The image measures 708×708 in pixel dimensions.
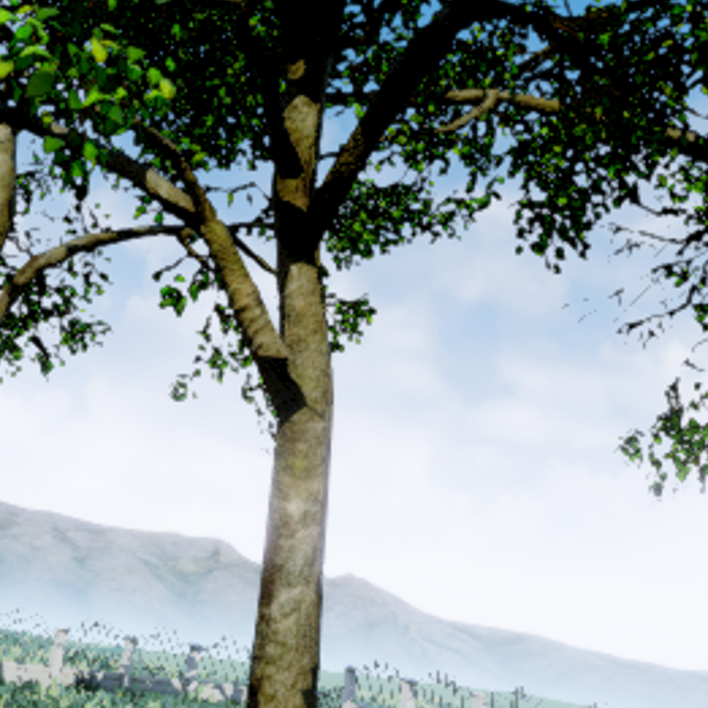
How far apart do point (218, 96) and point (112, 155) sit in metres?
4.02

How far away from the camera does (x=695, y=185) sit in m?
24.2

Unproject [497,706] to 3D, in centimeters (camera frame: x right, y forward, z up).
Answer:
(1040, 7343, -2752)

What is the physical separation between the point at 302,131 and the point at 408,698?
2928 cm

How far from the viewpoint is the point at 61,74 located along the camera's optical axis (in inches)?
222

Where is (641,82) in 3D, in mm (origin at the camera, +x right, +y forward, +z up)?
(3701, 12074, 3684)

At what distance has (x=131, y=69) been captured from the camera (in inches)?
195

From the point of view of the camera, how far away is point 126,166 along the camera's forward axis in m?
10.4

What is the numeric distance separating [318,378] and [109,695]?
2484 centimetres

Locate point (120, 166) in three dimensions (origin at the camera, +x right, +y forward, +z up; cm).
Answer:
(-300, 1045, 238)

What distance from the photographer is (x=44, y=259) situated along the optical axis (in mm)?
23311

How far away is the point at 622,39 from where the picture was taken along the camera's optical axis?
475 inches

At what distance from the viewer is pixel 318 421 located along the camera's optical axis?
9.43m

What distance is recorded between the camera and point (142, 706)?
28.1m

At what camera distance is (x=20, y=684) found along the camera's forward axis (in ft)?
97.6
